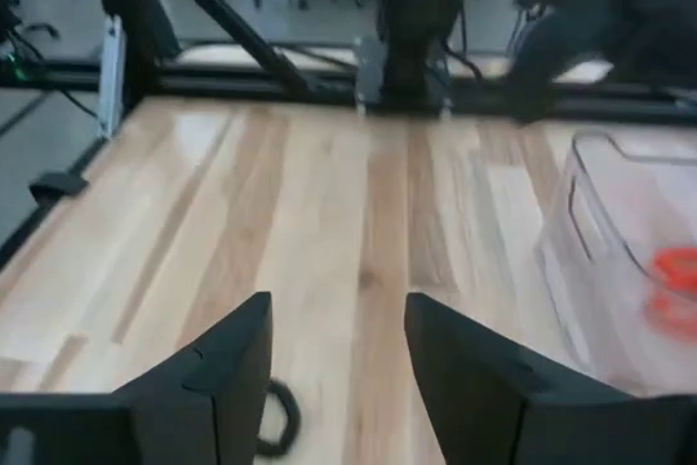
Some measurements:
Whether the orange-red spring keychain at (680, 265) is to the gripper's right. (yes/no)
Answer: Yes.
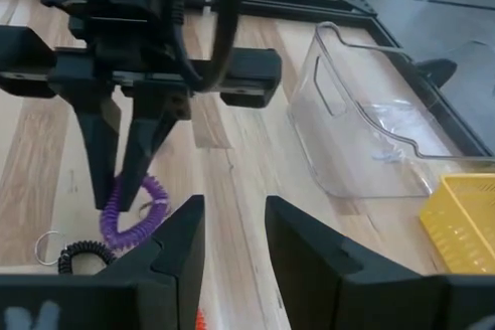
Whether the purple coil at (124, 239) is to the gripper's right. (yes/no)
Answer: No.
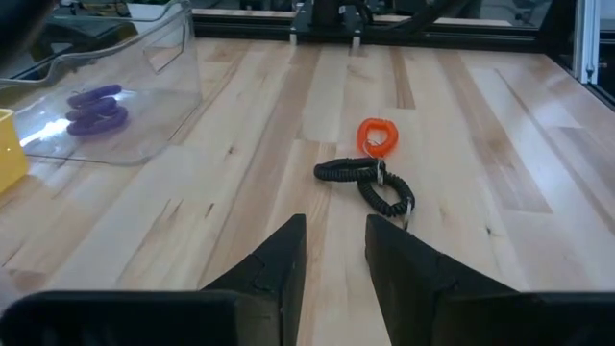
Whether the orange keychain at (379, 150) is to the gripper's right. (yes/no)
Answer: Yes.
